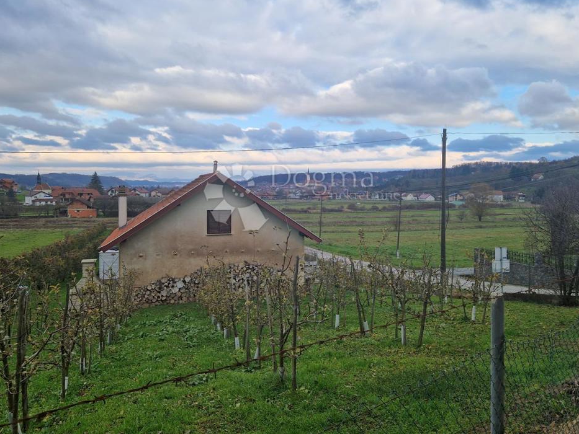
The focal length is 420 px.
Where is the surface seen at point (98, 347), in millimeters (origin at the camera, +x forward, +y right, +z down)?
(10127, -4512, 3077)

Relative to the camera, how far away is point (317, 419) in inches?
205

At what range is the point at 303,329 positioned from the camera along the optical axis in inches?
423

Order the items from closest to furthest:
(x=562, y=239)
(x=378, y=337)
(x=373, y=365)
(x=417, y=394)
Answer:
(x=417, y=394) → (x=373, y=365) → (x=378, y=337) → (x=562, y=239)

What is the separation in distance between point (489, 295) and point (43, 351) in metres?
11.1

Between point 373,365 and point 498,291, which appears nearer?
point 373,365

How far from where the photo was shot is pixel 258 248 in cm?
1714

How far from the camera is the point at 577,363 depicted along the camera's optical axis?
6.10m

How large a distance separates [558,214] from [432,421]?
1478cm

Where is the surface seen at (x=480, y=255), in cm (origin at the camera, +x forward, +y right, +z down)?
(1531, 710, 141)

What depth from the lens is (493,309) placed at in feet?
8.69

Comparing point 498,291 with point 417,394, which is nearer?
point 417,394

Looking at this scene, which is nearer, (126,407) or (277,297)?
(126,407)

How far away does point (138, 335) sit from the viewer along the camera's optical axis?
36.4 feet

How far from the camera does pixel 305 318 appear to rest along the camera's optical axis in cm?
656

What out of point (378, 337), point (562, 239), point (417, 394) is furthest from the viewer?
point (562, 239)

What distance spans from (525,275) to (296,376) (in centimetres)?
1915

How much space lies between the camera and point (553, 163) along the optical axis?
165 feet

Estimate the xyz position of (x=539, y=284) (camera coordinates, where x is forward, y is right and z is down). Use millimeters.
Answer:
(19351, 11754, 3156)

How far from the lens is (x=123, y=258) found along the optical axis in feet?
51.5

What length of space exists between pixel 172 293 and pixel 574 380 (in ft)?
44.2

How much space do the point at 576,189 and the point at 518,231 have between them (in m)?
26.0

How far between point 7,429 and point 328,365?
4.59 m
